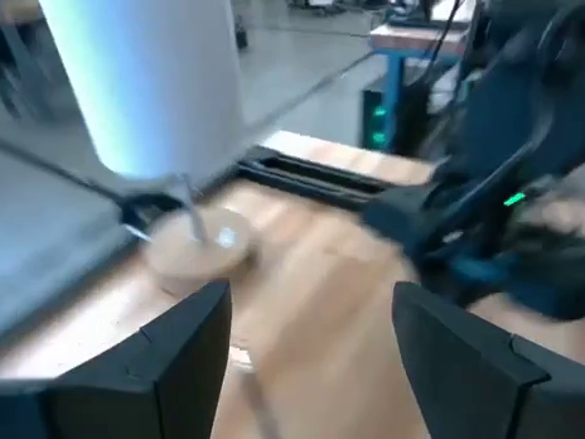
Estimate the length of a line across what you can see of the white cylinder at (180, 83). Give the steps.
Real span: about 14.4 cm
Edge pixels: (75, 90), (239, 80)
Apparent span = sqrt((239 - 75)^2 + (90 - 80)^2) = 164 px
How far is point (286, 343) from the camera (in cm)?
42.6
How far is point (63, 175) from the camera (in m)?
2.479
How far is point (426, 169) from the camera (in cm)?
66.5
